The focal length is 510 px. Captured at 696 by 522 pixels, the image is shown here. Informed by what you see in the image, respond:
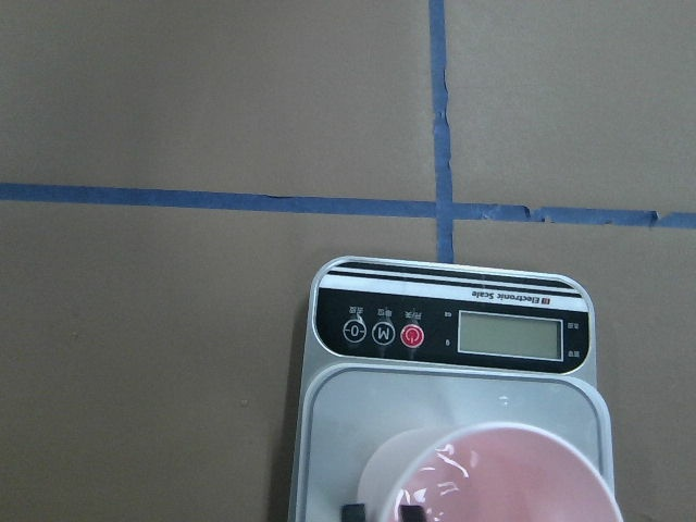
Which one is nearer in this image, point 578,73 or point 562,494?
point 562,494

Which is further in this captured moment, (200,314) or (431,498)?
(200,314)

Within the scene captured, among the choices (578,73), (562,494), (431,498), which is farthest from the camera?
(578,73)

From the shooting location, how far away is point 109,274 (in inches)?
10.75

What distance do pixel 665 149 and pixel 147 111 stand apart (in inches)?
12.36

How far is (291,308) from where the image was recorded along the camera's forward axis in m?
0.275

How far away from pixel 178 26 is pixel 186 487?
0.263 metres

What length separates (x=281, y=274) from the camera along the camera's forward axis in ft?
0.915

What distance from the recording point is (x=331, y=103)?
0.995 ft

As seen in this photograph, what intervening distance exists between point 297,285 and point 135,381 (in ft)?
0.318

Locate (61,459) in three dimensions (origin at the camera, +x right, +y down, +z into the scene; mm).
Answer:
(-143, 98, 252)

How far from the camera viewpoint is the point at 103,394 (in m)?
0.260

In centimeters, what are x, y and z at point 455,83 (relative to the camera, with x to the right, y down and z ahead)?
(6.6, -11.1, 31.2)

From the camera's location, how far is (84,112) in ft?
0.959

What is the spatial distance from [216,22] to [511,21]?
0.186 m

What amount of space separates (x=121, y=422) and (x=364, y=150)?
0.198 meters

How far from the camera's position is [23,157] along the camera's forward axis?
0.933ft

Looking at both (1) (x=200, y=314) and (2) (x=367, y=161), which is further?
(2) (x=367, y=161)

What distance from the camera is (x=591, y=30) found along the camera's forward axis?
0.326m

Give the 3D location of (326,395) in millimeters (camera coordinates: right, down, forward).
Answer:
(-10, 61, 235)

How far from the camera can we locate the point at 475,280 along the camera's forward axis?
264 millimetres

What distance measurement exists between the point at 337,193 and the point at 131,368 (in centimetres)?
14.6

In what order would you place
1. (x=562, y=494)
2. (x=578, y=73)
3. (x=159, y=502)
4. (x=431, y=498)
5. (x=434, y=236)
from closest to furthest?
(x=562, y=494) → (x=431, y=498) → (x=159, y=502) → (x=434, y=236) → (x=578, y=73)
